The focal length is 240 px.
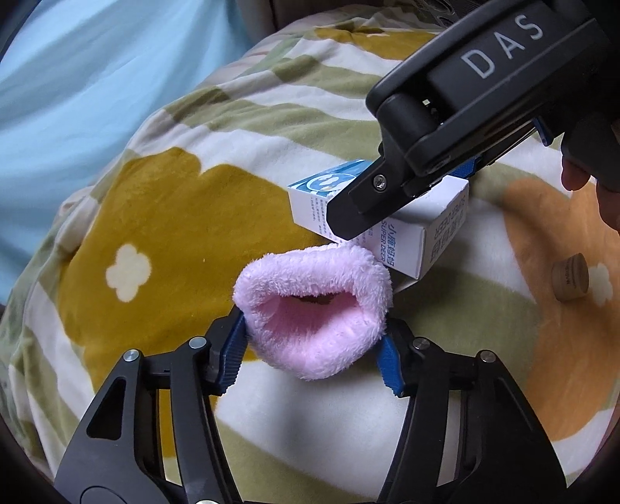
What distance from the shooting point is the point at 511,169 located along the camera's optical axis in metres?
0.161

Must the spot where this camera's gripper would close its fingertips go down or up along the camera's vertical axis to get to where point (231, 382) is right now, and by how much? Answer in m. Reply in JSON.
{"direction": "down", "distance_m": 0.018}

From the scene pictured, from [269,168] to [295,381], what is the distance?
15.1cm

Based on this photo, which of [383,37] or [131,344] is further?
[383,37]

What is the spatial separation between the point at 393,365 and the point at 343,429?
0.052 metres

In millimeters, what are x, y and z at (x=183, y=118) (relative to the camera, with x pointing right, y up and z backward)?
(-161, 151, -244)

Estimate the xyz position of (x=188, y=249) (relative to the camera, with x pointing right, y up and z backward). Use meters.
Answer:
(-0.086, -0.009, -0.153)

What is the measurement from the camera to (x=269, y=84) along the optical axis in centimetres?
28.2

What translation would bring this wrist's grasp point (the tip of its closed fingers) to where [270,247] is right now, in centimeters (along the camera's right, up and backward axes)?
(-2.6, 2.8, -2.2)

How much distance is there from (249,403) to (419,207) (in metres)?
0.130

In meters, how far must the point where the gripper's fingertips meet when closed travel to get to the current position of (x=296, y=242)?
0.040

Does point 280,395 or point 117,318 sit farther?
point 117,318

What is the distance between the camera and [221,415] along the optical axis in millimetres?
100

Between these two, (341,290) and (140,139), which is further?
(140,139)

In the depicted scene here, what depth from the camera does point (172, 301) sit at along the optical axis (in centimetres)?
13.7

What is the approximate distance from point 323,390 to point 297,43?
1.621 ft

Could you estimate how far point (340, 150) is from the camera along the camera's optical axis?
0.617 ft

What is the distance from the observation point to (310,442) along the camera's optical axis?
8.7 cm

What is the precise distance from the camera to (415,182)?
68 millimetres

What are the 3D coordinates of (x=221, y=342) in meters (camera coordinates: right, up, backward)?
(-0.033, -0.039, -0.078)

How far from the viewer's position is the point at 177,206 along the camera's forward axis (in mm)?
169

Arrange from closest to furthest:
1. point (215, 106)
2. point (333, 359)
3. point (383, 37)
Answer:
point (333, 359) → point (215, 106) → point (383, 37)

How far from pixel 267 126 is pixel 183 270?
0.151 meters

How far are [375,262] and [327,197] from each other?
42mm

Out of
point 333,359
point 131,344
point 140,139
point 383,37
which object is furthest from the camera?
point 383,37

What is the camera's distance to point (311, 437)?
0.290ft

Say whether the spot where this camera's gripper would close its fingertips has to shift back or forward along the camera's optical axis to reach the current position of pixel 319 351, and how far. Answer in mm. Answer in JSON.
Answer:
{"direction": "back", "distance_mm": 38}
